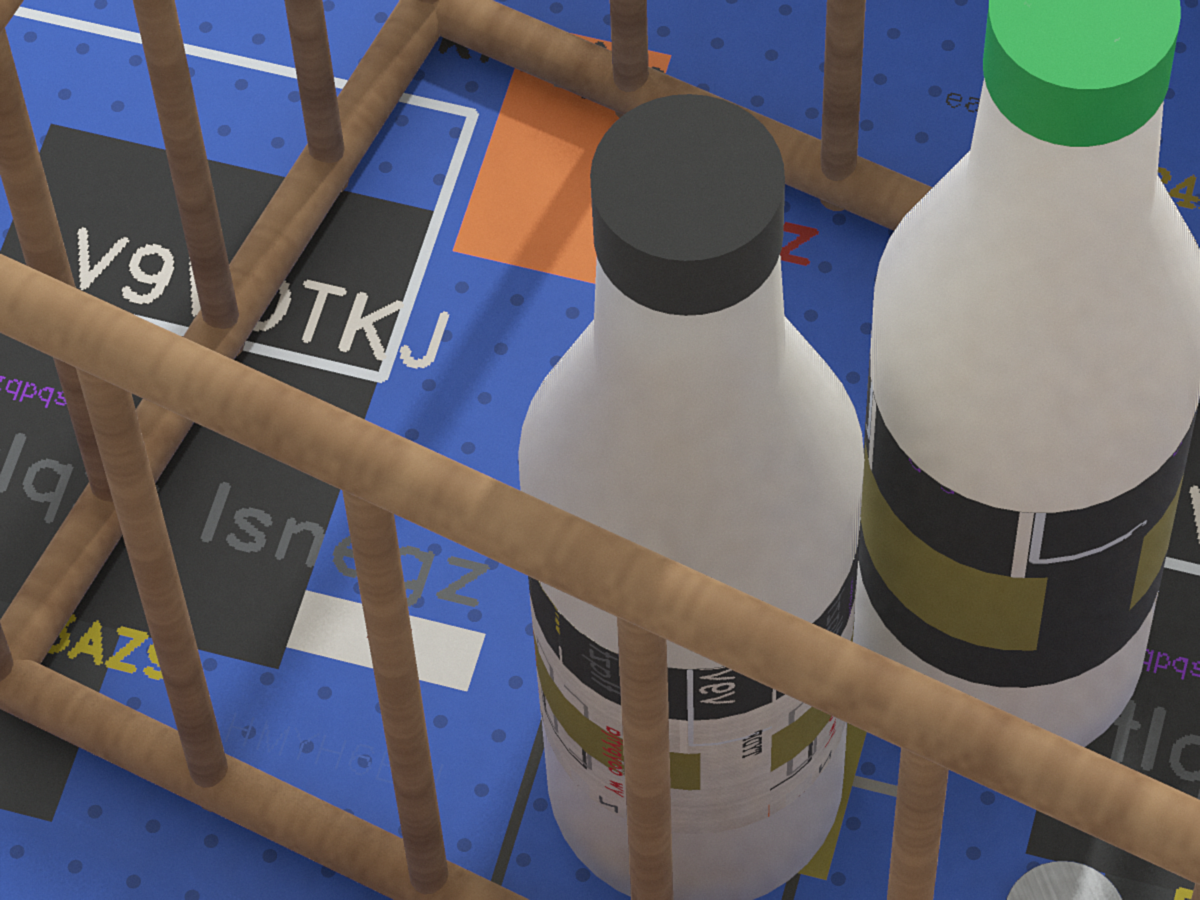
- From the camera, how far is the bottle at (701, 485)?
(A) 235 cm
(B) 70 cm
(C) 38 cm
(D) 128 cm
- B
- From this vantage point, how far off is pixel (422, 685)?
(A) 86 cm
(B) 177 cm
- A
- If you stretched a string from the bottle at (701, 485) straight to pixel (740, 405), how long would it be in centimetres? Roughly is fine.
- 2 cm
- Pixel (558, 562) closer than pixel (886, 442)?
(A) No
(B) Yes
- B
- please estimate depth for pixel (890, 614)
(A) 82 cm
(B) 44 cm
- A
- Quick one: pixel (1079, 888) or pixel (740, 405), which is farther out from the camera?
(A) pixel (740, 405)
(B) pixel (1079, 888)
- B
